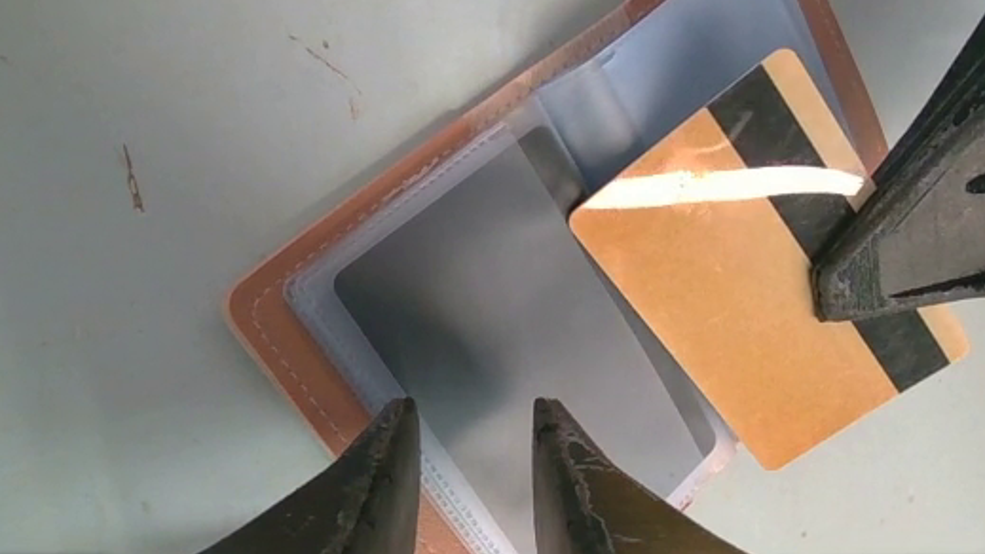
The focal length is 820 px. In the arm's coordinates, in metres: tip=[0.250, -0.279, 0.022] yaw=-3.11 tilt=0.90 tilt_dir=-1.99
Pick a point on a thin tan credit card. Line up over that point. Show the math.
Thin tan credit card: pixel (705, 260)
Spot straight below the gripper: (439, 405)
Gap right in the picture: about 0.055 m
Gap up in the picture: about 0.027 m
Picture right, in the arm's axes = (cos(yaw), sin(yaw)) = (cos(-3.11), sin(-3.11)) = (-1.000, -0.032)
Picture up, in the arm's axes = (-sin(yaw), cos(yaw)) = (0.032, -1.000)
Move = gap right * picture right + gap up * picture up = 0.055 * (-1.000, -0.032) + 0.027 * (0.032, -1.000) = (-0.054, -0.029) m
Target = tip + move = (0.250, -0.279) + (-0.054, -0.029) = (0.196, -0.308) m
Length of the move = sqrt((-0.054)^2 + (-0.029)^2) = 0.061 m
Lined up to begin with (within 0.02 m)? 0.061 >= 0.02, so no
